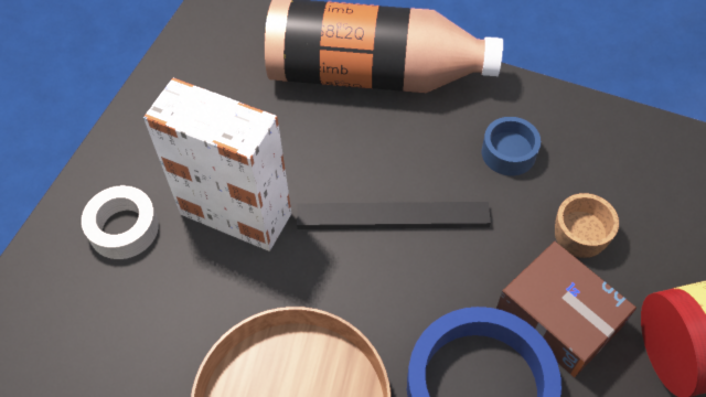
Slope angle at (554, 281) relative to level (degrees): 0 deg
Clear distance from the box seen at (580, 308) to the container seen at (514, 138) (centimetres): 7.5 centimeters
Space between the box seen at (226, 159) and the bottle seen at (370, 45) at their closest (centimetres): 9.4 centimeters
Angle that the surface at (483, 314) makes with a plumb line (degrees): 90 deg
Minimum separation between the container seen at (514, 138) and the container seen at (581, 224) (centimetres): 4.4 centimeters
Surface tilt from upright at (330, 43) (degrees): 48 deg
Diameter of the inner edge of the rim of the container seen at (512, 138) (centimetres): 3.4 centimeters
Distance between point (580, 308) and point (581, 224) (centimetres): 8.4 centimeters
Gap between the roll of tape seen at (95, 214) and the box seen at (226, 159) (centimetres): 1.7 centimeters
